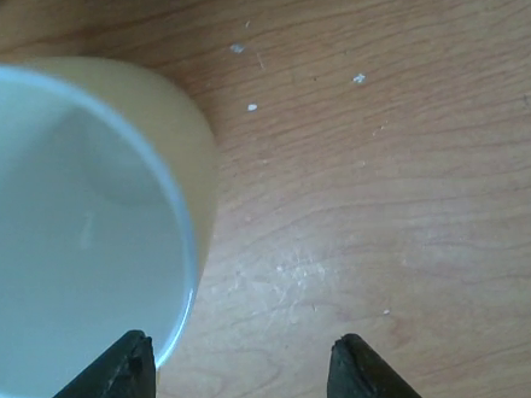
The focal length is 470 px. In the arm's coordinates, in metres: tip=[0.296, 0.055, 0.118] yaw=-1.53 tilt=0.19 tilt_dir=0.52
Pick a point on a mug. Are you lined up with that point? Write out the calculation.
Mug: pixel (35, 197)
Going straight down, the gripper lands at: (268, 186)
Gap right in the image ≈ -0.078 m
Gap up in the image ≈ 0.009 m (as if seen from straight overhead; perspective puts the point's pixel below the landing spot)
Image right, in the arm's axes = (cos(yaw), sin(yaw)) = (cos(-1.53), sin(-1.53)) = (0.041, -0.999)
Image up, in the arm's axes = (-sin(yaw), cos(yaw)) = (0.999, 0.041)
Move = gap right * image right + gap up * image up = -0.078 * (0.041, -0.999) + 0.009 * (0.999, 0.041) = (0.006, 0.078) m
Target = tip + move = (0.296, 0.055) + (0.006, 0.078) = (0.302, 0.133) m
Distance to move = sqrt(0.006^2 + 0.078^2) = 0.078 m
Lined up (within 0.02 m)? 0.078 >= 0.02, so no
